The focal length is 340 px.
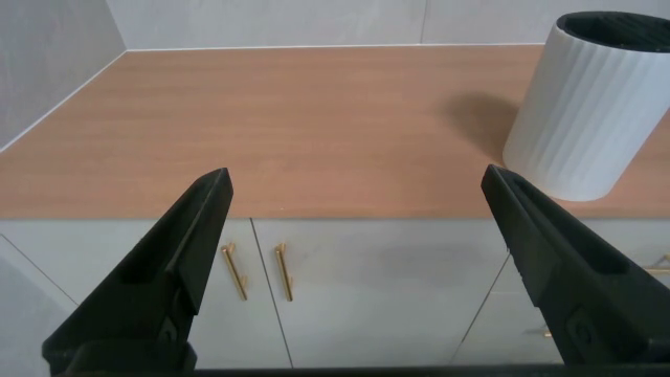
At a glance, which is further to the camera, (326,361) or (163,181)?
(326,361)

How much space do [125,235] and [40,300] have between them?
32.3 cm

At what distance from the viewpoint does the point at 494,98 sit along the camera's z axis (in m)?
0.679

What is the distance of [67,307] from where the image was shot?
0.697 meters

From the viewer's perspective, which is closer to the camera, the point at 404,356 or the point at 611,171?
the point at 611,171

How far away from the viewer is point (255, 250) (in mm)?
531

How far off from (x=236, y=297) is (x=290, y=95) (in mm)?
419

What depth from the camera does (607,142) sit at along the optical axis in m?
0.385

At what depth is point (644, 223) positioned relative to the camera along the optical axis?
1.573 ft

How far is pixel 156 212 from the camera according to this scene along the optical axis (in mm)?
462

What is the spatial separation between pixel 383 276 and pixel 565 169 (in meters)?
0.319

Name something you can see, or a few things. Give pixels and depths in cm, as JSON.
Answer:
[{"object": "holder", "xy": [592, 105], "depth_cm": 36.7}]

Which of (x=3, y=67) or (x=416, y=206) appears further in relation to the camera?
(x=3, y=67)

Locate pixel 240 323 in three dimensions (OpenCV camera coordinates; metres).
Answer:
(-0.205, 0.289, 0.750)

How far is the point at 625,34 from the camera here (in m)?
0.382

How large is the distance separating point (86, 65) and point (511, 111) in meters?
0.928

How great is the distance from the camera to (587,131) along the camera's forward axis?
0.384 metres

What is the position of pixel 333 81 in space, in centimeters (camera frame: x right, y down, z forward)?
(0.2, -24.8, 75.0)
